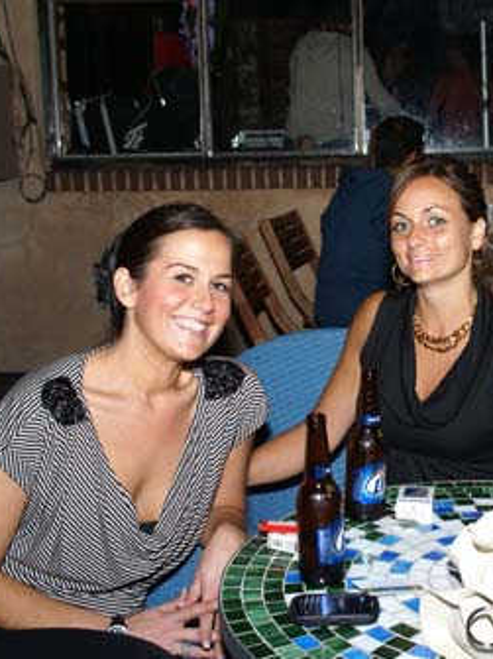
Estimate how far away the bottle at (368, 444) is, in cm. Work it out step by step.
Edge pixels: (366, 368), (365, 521)
Actual size: about 23.6 cm
Apparent size = sqrt((366 - 365)^2 + (521 - 368)^2) = 153 px
Focal length: about 1070 px
Distance = focal length * actual size / apparent size = 1070 * 23.6 / 153 = 165.0 cm
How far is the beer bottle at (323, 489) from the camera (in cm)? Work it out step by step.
Edge pixels: (317, 411), (320, 588)
Actual size: about 23.7 cm
Apparent size = sqrt((320 - 317)^2 + (588 - 411)^2) = 177 px
Distance = focal length * actual size / apparent size = 1070 * 23.7 / 177 = 143.3 cm
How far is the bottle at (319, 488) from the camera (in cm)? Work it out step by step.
Edge pixels: (317, 411), (322, 587)
Actual size: about 23.7 cm
Apparent size = sqrt((322 - 317)^2 + (587 - 411)^2) = 176 px
Distance = focal length * actual size / apparent size = 1070 * 23.7 / 176 = 144.1 cm
